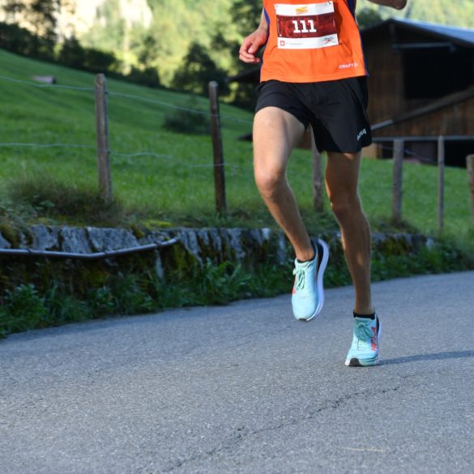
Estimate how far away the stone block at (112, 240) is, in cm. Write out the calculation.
Endpoints: (88, 239), (137, 239)
True span ≈ 35.0 cm
Apparent span = 137 − 88 = 49 px
Focal length ≈ 1110 px
Distance = focal length × true span / apparent span = 1110 × 35.0 / 49 = 792.9 cm
